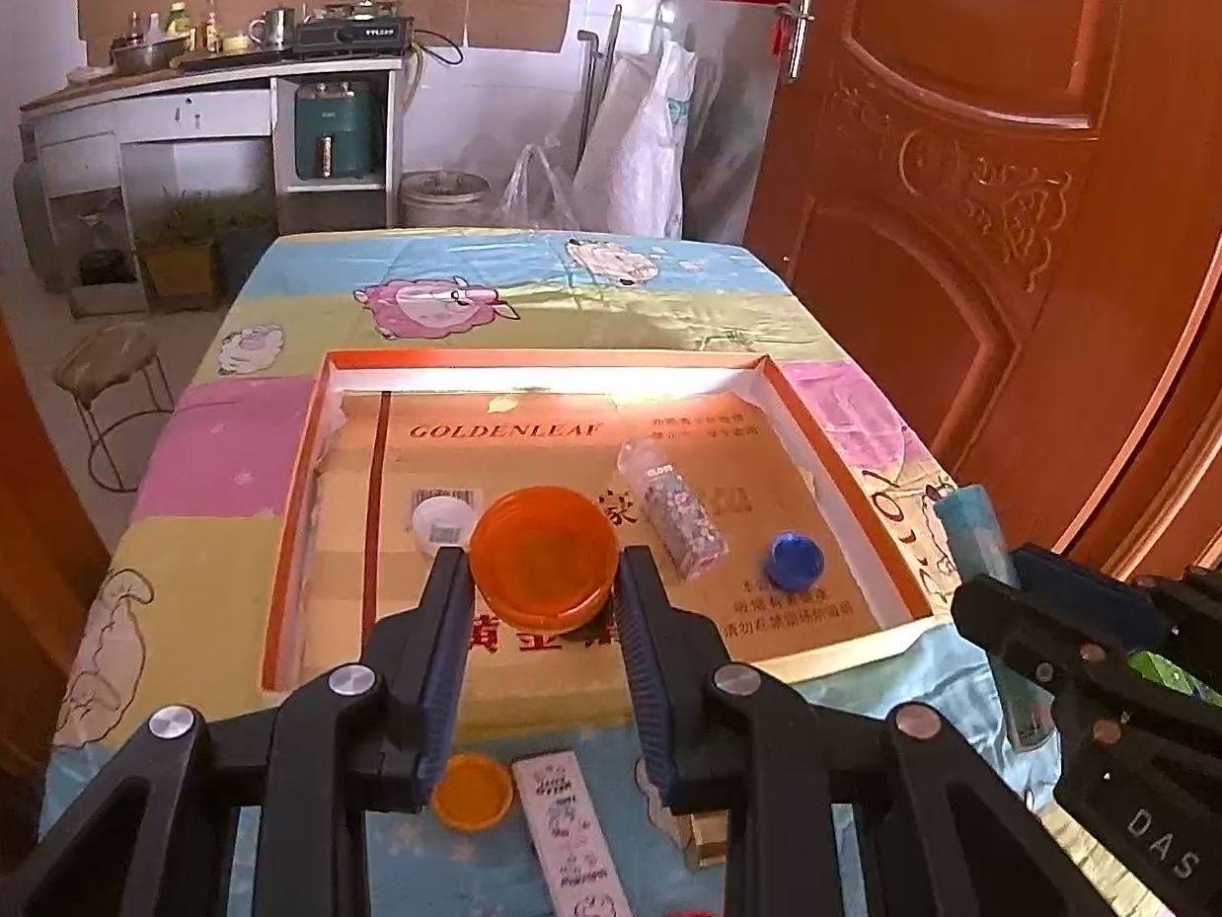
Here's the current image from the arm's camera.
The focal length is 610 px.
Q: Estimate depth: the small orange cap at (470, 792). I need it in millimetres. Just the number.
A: 190
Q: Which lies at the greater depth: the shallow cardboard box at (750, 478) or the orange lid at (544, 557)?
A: shallow cardboard box
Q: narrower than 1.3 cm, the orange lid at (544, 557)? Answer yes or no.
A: No
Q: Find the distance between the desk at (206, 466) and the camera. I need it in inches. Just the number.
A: 12.2
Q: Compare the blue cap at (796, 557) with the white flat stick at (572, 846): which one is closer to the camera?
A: white flat stick
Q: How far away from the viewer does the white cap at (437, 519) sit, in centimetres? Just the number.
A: 28.2
